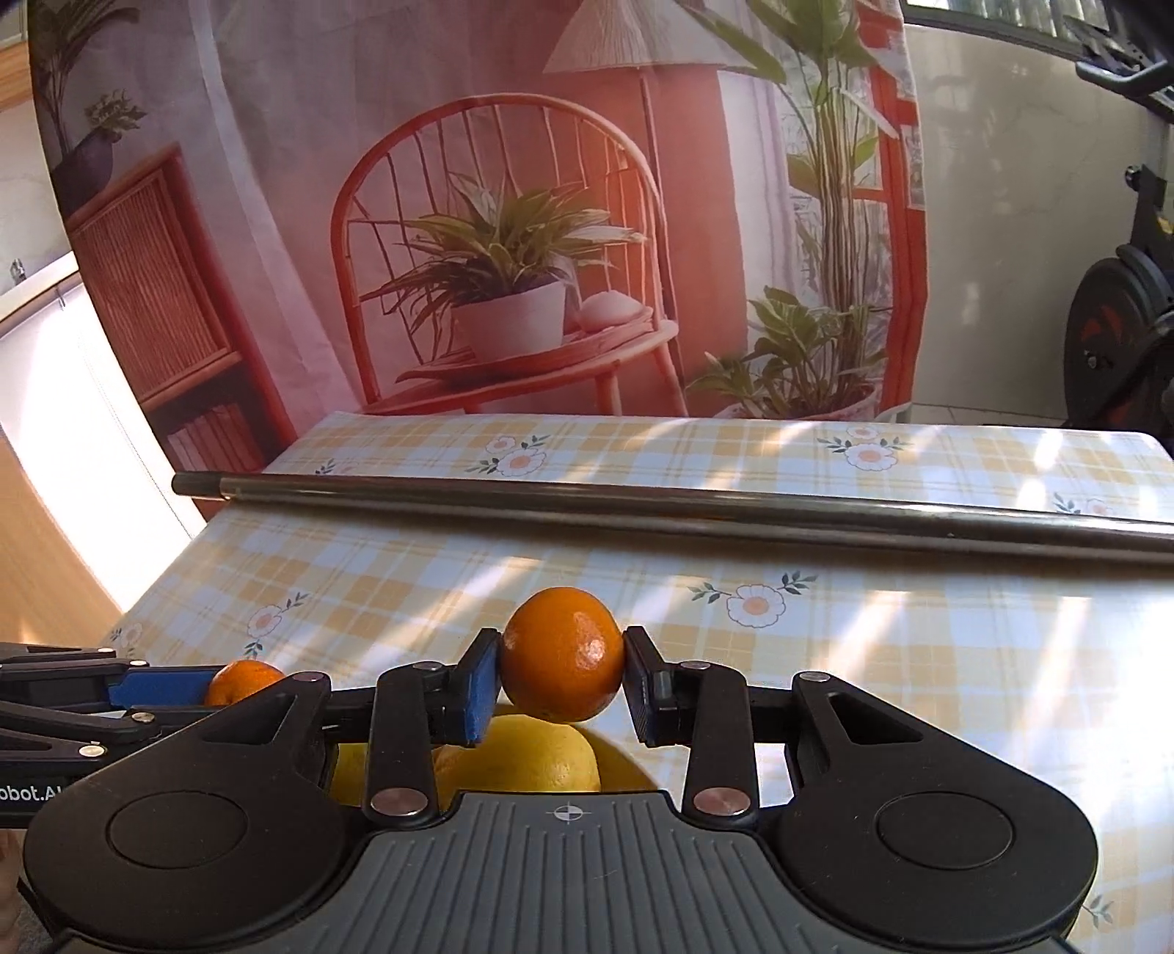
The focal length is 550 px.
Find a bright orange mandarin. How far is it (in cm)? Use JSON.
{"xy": [562, 654], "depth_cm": 12.1}
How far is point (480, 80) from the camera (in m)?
0.464
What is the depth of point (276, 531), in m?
0.433
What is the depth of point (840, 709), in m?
0.077
